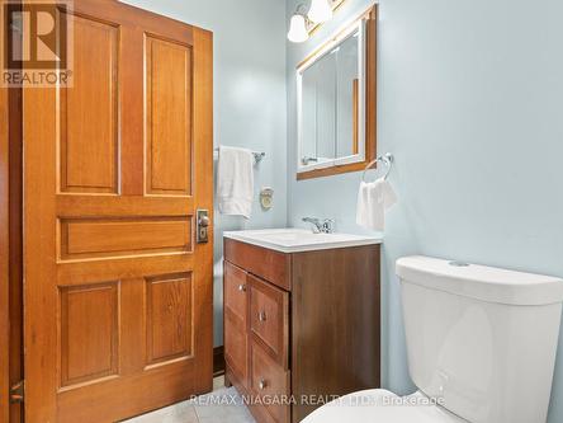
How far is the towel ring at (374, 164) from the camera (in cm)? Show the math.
Endpoints: (361, 181), (392, 154)
Real size: about 17.7 cm
Apparent size = sqrt((392 - 361)^2 + (181 - 154)^2) = 41 px
Focal length: about 320 px
Distance = focal length * real size / apparent size = 320 * 17.7 / 41 = 138.1 cm
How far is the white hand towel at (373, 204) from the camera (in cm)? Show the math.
Endpoints: (380, 177), (380, 231)
Real size: about 21.5 cm
Apparent size = 231 - 177 = 54 px
Distance = focal length * real size / apparent size = 320 * 21.5 / 54 = 127.4 cm
